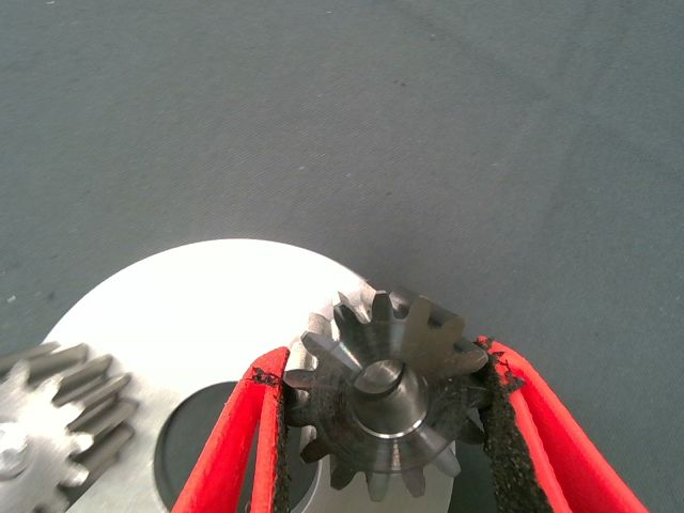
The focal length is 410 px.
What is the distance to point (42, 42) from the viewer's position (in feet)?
0.43

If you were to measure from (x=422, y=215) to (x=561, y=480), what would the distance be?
0.10 metres

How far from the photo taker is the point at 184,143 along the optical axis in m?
0.14

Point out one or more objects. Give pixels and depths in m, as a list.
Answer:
- smaller gear [387, 401]: 0.080 m

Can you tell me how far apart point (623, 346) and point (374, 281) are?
101 mm

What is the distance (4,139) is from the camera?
127 millimetres

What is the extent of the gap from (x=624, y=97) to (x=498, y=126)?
0.05 m

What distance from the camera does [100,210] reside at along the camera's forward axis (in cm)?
13.1

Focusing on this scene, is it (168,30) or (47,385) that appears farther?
(168,30)

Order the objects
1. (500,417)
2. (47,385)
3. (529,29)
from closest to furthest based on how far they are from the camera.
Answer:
(500,417) → (47,385) → (529,29)

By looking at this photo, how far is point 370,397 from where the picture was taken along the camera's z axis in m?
0.08

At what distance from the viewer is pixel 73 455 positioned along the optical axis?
9.8cm

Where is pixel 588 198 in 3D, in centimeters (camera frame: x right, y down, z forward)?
(9.1, -2.0, 15.5)

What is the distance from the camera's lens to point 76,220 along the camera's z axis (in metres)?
0.13

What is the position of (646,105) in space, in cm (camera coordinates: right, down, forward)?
(11.6, -5.7, 15.8)

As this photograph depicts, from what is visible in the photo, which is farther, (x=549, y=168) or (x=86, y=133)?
(x=549, y=168)

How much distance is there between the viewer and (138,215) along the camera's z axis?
0.438ft

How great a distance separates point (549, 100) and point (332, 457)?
0.474 ft
